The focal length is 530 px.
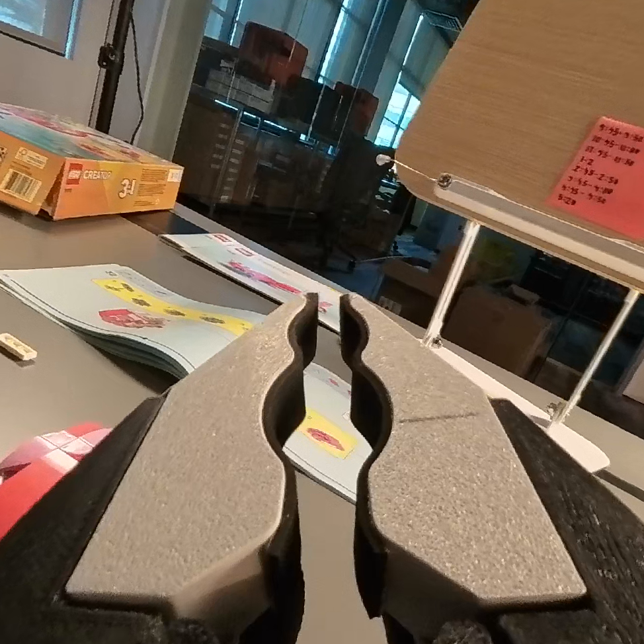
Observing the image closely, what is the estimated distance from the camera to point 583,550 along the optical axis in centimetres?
6.7

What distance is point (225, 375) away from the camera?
102mm

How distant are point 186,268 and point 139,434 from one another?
0.459 meters

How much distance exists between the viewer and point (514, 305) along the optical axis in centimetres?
289.1

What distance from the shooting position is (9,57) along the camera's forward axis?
119.44 inches

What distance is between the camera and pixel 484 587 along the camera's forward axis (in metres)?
0.063

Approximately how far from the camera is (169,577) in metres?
0.065

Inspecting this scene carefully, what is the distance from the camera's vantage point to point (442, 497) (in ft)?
0.248

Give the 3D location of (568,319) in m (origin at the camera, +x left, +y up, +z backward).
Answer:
(-1.881, 0.002, -4.025)

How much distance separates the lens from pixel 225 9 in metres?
4.188

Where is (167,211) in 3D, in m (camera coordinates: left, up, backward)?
(0.210, 0.146, -0.739)

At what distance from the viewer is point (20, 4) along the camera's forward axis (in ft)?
9.997

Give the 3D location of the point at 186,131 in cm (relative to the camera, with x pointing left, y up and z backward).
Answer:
(94.5, 131.6, -382.3)
